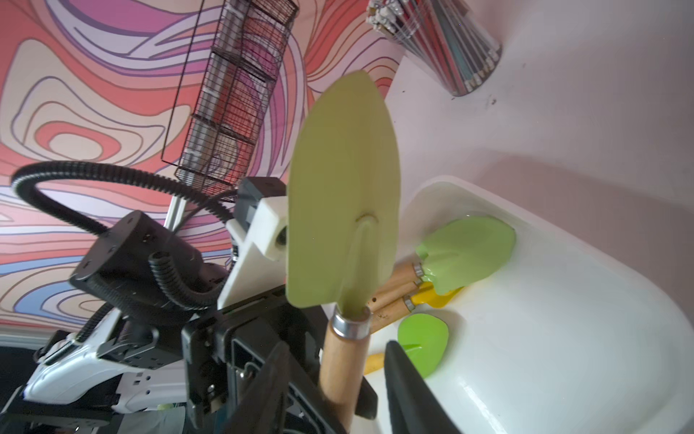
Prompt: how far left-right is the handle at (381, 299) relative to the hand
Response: 2.5 inches right

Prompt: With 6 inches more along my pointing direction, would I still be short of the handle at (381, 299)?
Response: yes

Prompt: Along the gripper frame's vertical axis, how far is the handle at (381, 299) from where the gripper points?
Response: 6.4 inches down

